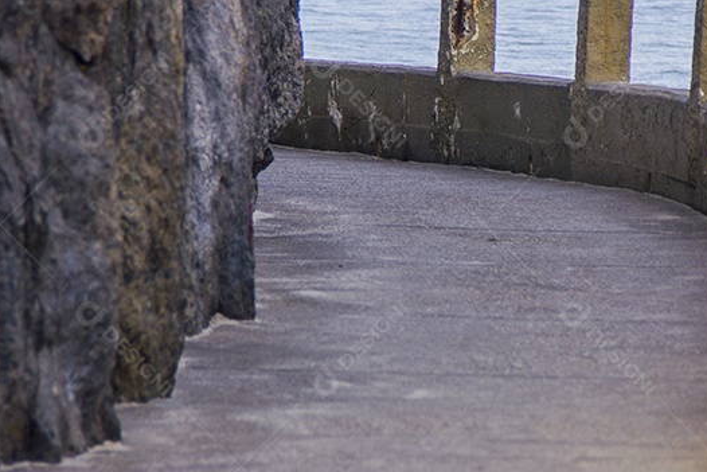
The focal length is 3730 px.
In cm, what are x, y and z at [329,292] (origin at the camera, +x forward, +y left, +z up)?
(1850, 12, -28)

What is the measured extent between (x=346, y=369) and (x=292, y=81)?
7882mm

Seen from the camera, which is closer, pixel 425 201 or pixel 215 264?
pixel 215 264

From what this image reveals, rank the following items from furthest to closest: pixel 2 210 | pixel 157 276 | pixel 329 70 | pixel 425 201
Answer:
pixel 329 70, pixel 425 201, pixel 157 276, pixel 2 210

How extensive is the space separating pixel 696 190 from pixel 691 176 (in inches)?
9.3

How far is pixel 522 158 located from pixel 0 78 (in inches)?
591

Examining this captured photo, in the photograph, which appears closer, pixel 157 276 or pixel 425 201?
pixel 157 276

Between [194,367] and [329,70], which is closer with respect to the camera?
[194,367]

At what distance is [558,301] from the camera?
17931 mm

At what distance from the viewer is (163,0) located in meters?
14.5

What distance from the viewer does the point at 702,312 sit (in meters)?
17.4

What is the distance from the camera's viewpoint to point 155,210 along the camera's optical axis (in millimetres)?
14379

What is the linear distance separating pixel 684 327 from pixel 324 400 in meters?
2.96

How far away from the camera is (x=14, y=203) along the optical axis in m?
12.2

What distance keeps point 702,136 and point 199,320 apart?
748cm

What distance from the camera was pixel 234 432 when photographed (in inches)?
525

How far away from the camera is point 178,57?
48.3 feet

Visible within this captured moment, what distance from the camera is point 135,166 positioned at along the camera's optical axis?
14.1 m

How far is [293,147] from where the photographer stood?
29783mm

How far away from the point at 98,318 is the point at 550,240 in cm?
850

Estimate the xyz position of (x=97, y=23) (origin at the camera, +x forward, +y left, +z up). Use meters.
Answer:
(13.21, 0.90, 0.75)

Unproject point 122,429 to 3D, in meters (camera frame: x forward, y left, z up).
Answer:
(13.39, 0.82, -0.69)

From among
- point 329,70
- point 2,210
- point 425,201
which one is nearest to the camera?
point 2,210
